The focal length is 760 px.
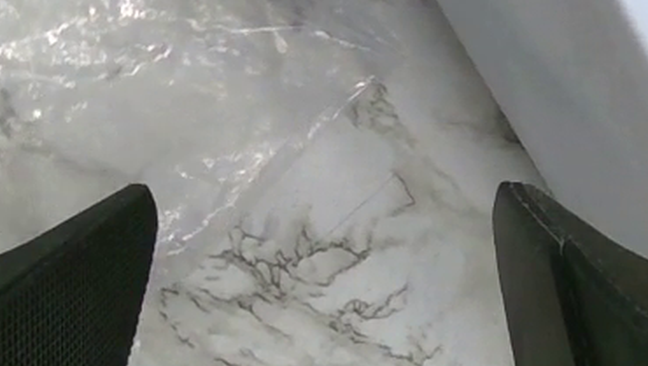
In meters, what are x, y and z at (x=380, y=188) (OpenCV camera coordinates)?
(0.023, 0.002, 0.307)

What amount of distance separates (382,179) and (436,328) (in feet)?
0.228

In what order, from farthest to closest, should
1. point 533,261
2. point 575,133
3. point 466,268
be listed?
1. point 466,268
2. point 575,133
3. point 533,261

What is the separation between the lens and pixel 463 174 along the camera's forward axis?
12.50 inches

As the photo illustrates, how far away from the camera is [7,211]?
0.863ft

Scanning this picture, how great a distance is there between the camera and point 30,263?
0.103m

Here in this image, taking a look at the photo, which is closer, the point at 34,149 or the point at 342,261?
the point at 34,149

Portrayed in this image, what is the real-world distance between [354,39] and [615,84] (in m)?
0.120

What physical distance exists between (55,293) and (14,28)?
0.590ft

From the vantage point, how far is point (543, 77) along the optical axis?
0.796ft

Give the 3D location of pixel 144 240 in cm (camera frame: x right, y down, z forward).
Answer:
(-3.2, 1.0, 13.9)

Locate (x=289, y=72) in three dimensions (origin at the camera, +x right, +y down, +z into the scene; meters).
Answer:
(-0.013, -0.042, 0.287)

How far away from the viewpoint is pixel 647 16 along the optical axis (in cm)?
16.0

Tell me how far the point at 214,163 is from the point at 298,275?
56 mm

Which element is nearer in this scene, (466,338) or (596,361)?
(596,361)

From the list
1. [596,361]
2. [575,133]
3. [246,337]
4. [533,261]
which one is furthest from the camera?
[246,337]

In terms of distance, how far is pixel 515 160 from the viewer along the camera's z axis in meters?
0.325

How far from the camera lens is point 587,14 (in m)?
0.184

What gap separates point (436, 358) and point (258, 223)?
0.100 meters

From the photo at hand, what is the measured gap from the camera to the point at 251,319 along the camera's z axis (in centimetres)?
29.8

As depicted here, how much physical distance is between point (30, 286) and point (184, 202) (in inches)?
7.32

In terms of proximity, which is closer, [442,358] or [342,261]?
[342,261]

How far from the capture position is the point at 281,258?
29.8cm
